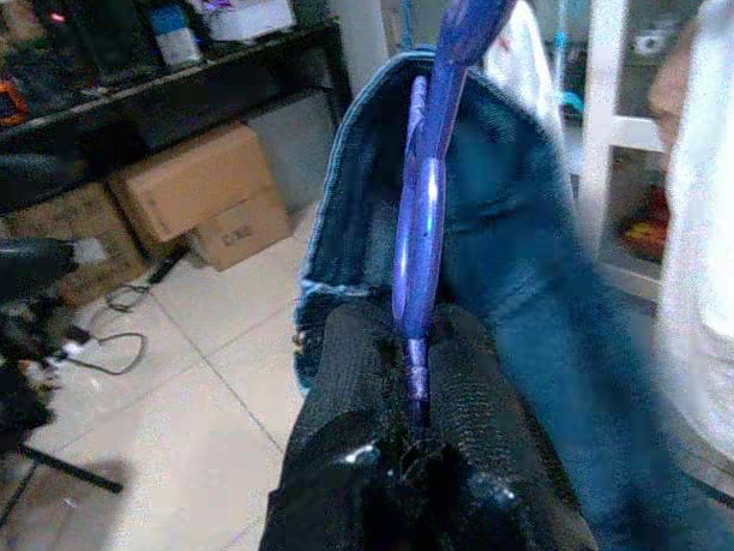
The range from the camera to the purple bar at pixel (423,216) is 0.08 metres.
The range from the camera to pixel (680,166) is 0.56 metres.
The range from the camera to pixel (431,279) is 0.08 metres.
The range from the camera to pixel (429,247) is 0.08 metres.
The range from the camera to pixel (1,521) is 0.85 metres.
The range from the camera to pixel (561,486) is 0.06 metres.
